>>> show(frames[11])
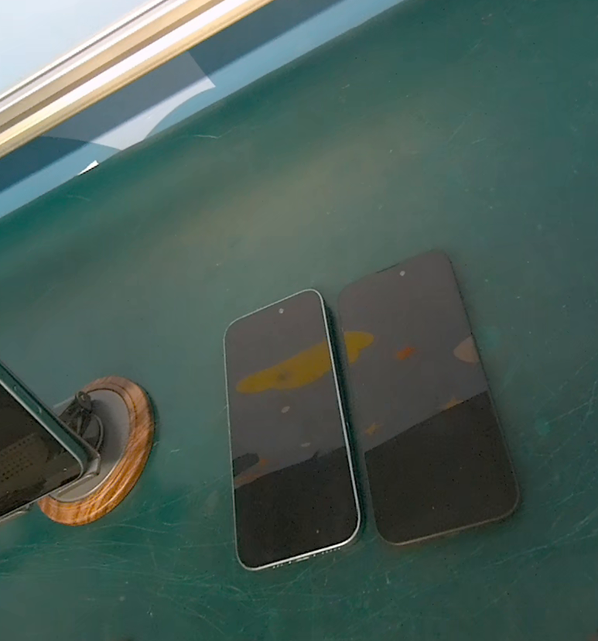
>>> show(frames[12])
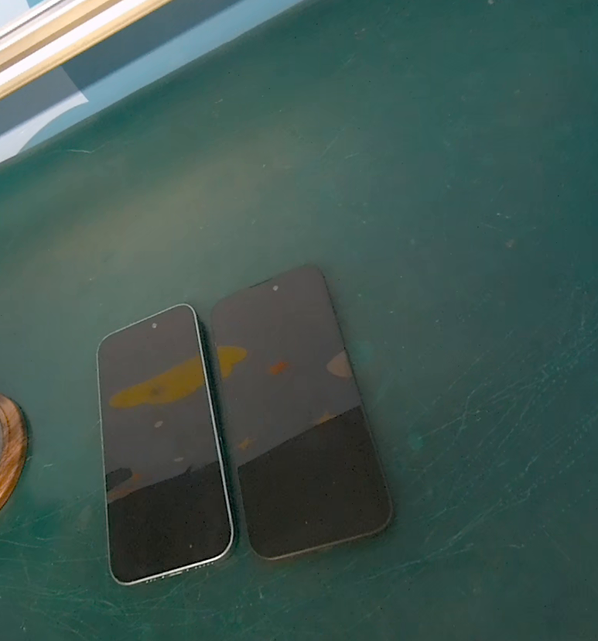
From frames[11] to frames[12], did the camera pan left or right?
Right

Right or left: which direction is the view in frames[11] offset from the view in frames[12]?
Left

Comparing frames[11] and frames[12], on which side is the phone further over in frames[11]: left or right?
Right

